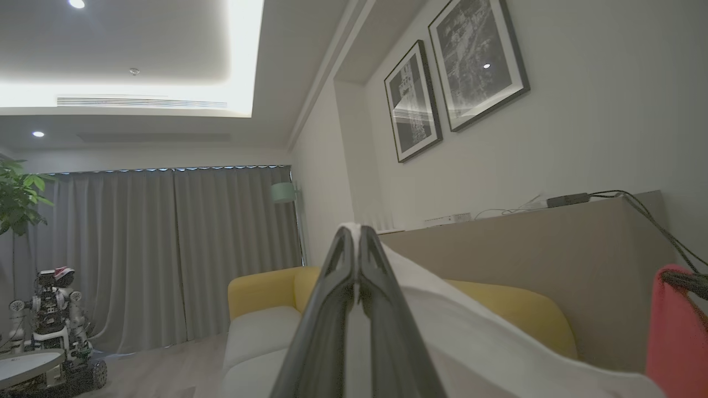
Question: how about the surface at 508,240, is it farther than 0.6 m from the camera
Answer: yep

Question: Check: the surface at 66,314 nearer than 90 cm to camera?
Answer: nope

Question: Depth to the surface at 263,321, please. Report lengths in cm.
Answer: 205.0 cm

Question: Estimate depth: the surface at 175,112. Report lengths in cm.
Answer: 255.9 cm

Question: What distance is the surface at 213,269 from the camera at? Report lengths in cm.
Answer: 327.6 cm

